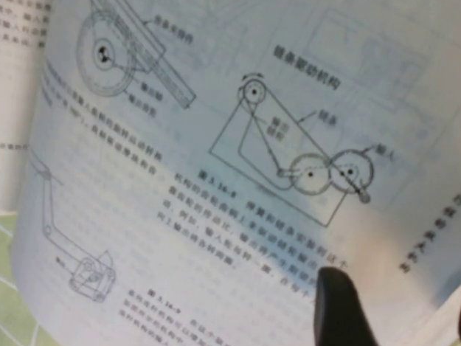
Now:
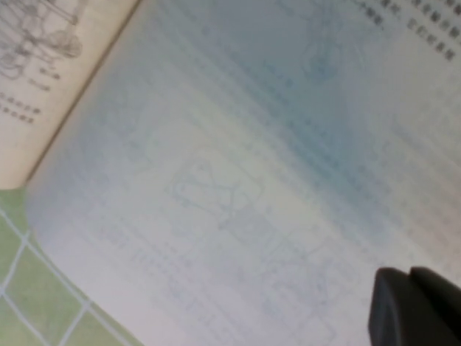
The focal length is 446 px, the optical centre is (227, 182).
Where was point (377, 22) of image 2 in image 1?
out of view
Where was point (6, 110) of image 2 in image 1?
out of view
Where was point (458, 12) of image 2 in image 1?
out of view
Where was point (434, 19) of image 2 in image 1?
out of view
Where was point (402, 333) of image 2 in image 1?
on the gripper
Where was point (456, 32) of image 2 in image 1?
out of view
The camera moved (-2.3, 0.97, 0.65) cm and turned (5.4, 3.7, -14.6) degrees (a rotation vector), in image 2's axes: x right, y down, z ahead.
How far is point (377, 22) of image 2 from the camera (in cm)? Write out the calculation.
Match in image 1: out of view, so can't triangulate
Depth ≈ 15.2 cm
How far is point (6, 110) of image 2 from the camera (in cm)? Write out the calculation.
Match in image 1: out of view, so can't triangulate
Depth ≈ 19.5 cm
